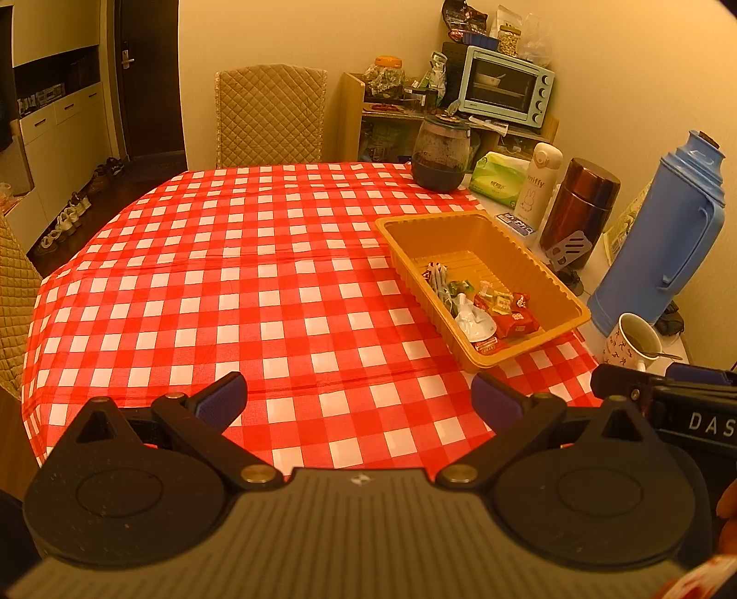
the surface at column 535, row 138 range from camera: 1275 millimetres.
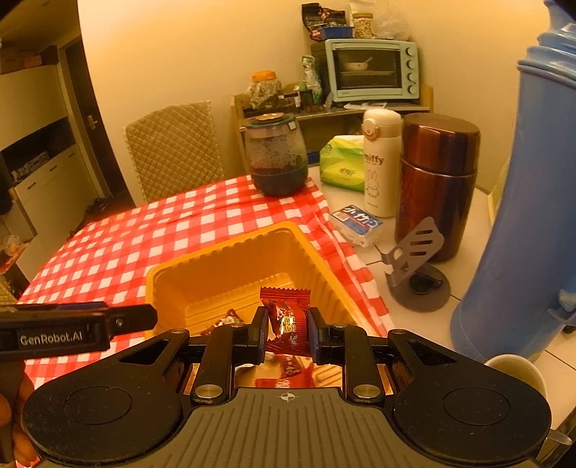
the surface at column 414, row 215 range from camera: 339 millimetres.
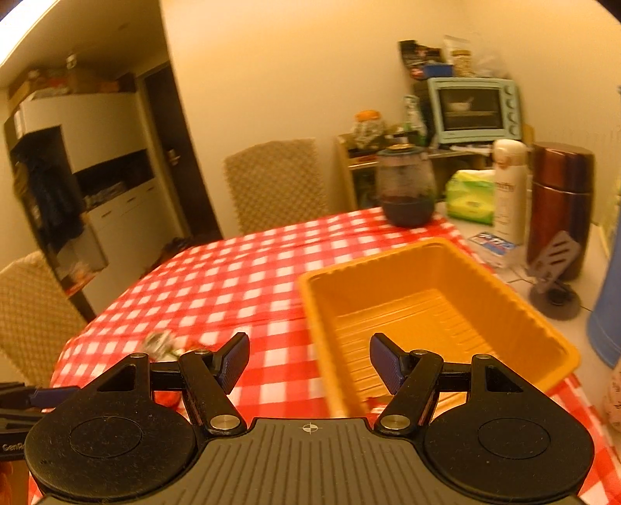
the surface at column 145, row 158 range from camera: 2711 millimetres.
